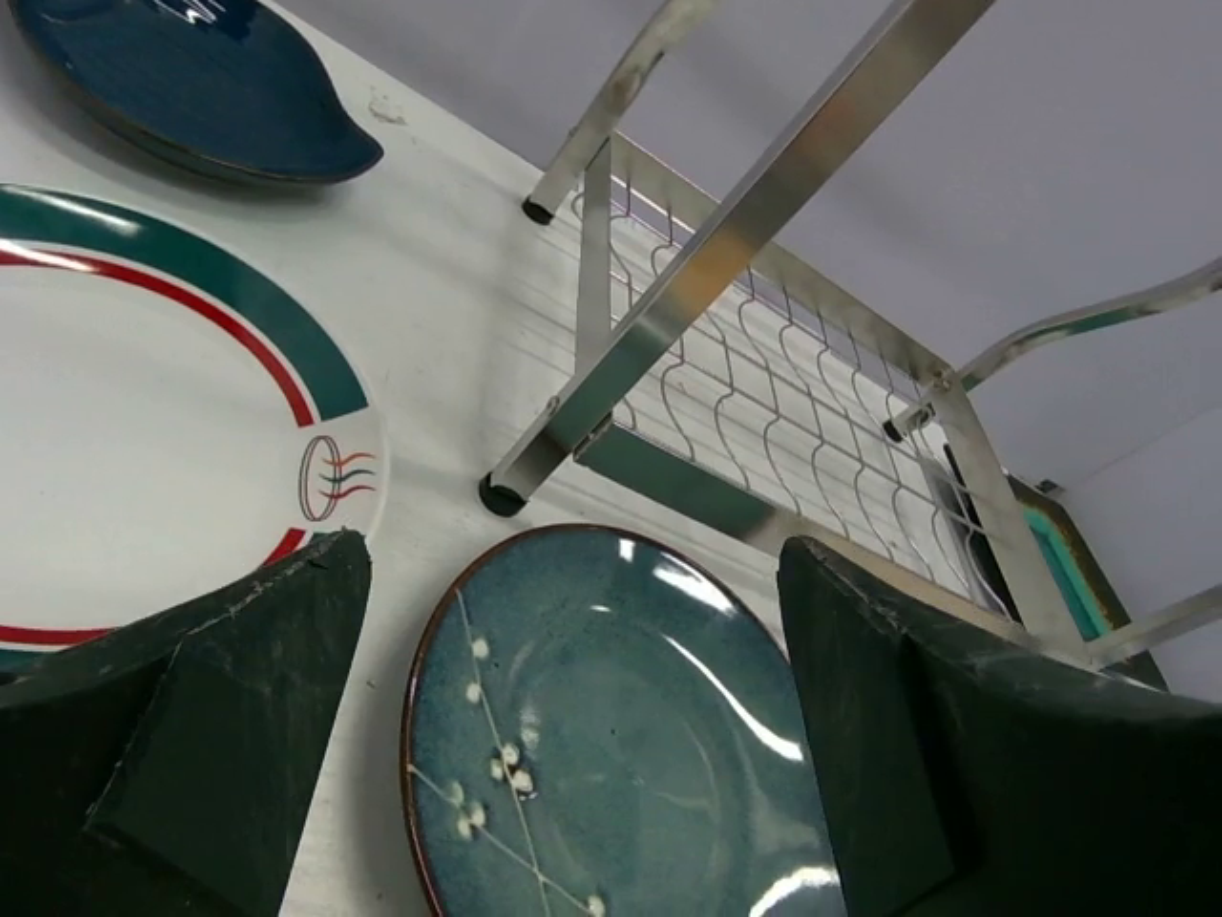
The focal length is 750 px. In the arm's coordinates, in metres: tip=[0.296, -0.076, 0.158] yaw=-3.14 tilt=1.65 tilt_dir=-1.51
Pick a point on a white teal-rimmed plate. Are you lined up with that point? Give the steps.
White teal-rimmed plate: pixel (193, 430)
Spot straight below the gripper: (311, 785)
Error right in the picture ≈ -0.079 m
Error up in the picture ≈ 0.112 m
Picture right, in the arm's axes = (cos(yaw), sin(yaw)) = (cos(-3.14), sin(-3.14)) = (-1.000, -0.002)
Picture up, in the arm's axes = (-sin(yaw), cos(yaw)) = (0.002, -1.000)
Move = error right × picture right + error up × picture up = -0.079 × (-1.000, -0.002) + 0.112 × (0.002, -1.000) = (0.079, -0.112) m
New position = tip + move = (0.296, -0.076) + (0.079, -0.112) = (0.375, -0.188) m
Length of the move = √(0.079² + (-0.112)²) = 0.137 m
Lined up (within 0.02 m)? 0.137 ≥ 0.02, so no
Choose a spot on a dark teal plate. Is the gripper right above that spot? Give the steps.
Dark teal plate: pixel (210, 85)
Spot straight below the gripper: (311, 785)
Error right in the picture ≈ -0.148 m
Error up in the picture ≈ 0.296 m
Picture right, in the arm's axes = (cos(yaw), sin(yaw)) = (cos(-3.14), sin(-3.14)) = (-1.000, -0.002)
Picture up, in the arm's axes = (-sin(yaw), cos(yaw)) = (0.002, -1.000)
Move = error right × picture right + error up × picture up = -0.148 × (-1.000, -0.002) + 0.296 × (0.002, -1.000) = (0.149, -0.296) m
New position = tip + move = (0.296, -0.076) + (0.149, -0.296) = (0.445, -0.372) m
Length of the move = √(0.149² + (-0.296)²) = 0.331 m
Lined up (within 0.02 m)? 0.331 ≥ 0.02, so no
